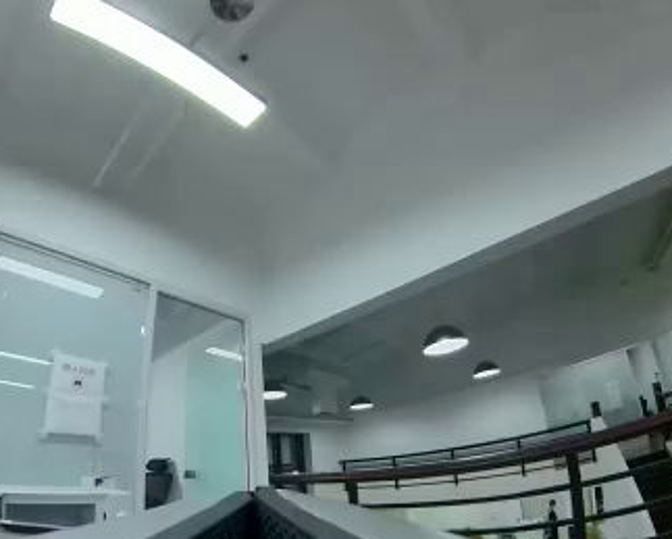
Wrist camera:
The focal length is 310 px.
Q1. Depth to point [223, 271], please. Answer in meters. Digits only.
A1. 2.69

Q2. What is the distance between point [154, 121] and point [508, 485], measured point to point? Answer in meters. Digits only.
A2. 7.73

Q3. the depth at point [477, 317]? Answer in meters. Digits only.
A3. 6.23

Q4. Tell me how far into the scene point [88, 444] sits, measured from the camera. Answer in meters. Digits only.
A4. 1.16

